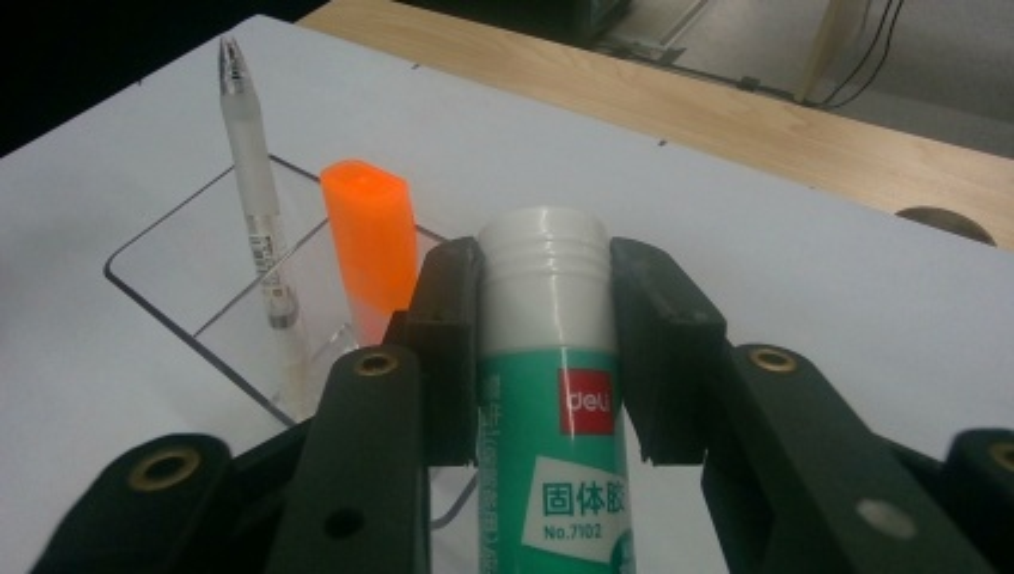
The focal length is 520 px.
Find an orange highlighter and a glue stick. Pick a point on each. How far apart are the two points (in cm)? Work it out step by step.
Orange highlighter: at (367, 202), depth ≈ 12.9 cm
Glue stick: at (553, 496), depth ≈ 7.9 cm
Gap in the image plane ≈ 6.7 cm
Depth gap = 12.9 − 7.9 = 5.0 cm
Total distance = √(gap in the image plane² + depth gap²) = √(6.7² + 5.0²) = 8.4 cm
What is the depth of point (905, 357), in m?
0.216
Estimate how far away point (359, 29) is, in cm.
48.2
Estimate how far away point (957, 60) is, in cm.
139.9
